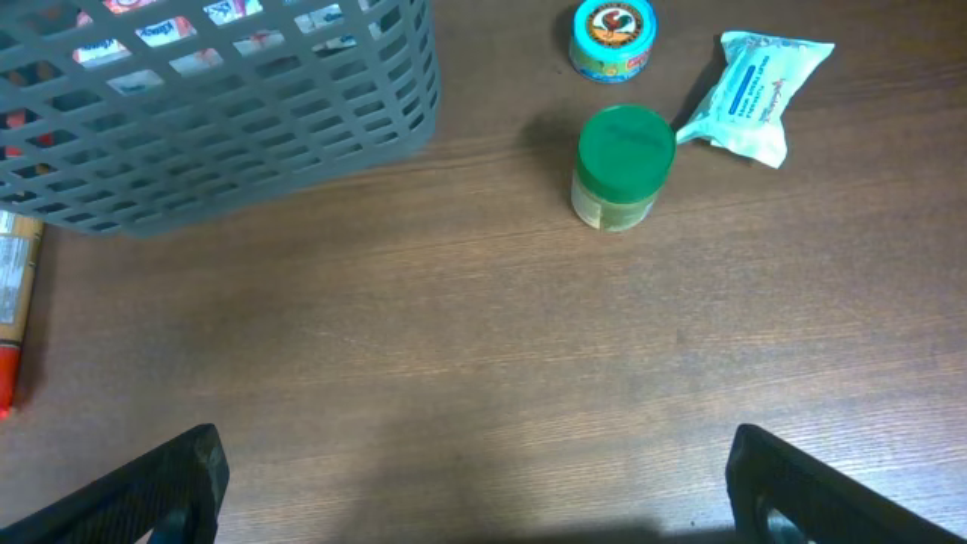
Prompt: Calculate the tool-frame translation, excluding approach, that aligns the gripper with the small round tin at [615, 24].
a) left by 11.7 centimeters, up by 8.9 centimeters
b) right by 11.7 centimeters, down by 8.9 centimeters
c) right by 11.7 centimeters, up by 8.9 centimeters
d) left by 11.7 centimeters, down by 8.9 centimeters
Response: c)

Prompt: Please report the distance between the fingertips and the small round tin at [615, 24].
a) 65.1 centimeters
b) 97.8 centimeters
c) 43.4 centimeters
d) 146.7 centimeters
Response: c)

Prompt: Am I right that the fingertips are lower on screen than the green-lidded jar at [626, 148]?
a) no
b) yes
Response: b)

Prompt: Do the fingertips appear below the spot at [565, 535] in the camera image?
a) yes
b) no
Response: b)

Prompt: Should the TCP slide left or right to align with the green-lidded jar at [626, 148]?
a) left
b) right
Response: b)

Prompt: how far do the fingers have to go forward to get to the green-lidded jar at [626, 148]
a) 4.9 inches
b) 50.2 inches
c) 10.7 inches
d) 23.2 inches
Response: c)

